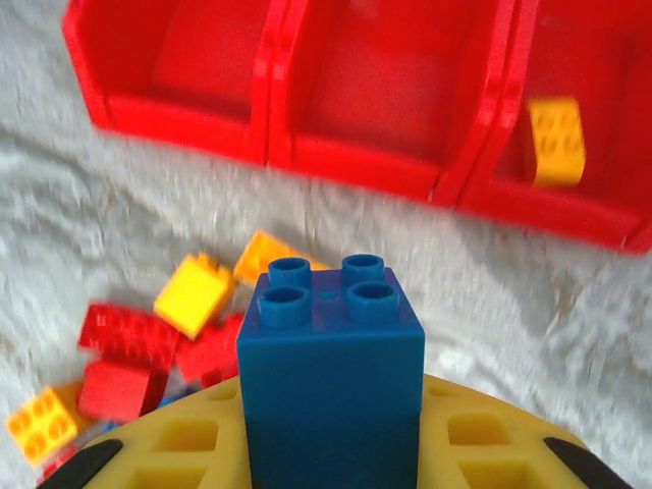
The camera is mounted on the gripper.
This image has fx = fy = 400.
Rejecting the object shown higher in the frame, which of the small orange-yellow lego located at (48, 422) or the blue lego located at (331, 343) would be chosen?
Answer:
the small orange-yellow lego
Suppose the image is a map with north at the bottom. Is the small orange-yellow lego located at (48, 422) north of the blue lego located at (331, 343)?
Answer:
yes
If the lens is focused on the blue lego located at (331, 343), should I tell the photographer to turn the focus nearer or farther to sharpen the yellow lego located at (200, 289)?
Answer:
farther
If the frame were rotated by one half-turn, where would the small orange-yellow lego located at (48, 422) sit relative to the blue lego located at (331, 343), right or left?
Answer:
right
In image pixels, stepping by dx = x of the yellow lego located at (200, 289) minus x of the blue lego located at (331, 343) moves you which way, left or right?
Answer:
left
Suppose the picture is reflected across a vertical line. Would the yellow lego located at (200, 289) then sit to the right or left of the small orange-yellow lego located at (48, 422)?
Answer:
left
